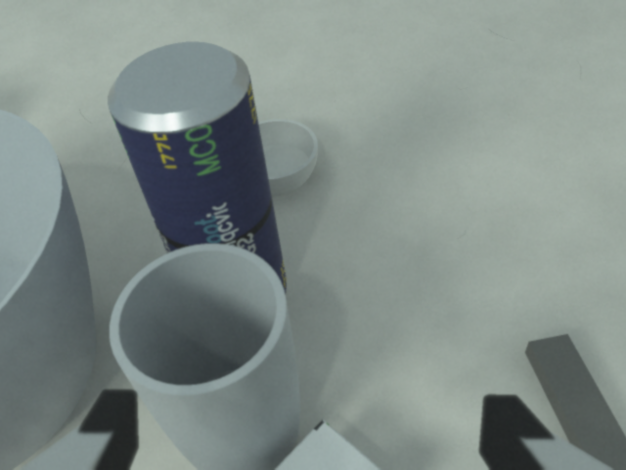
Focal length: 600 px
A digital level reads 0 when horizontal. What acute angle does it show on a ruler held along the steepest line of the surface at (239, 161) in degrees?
90

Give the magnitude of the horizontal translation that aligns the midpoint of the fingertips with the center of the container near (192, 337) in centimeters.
6.5

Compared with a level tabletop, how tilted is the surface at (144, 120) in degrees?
45

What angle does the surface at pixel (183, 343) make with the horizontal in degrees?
88

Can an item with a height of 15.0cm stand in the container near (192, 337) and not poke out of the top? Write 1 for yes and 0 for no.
0

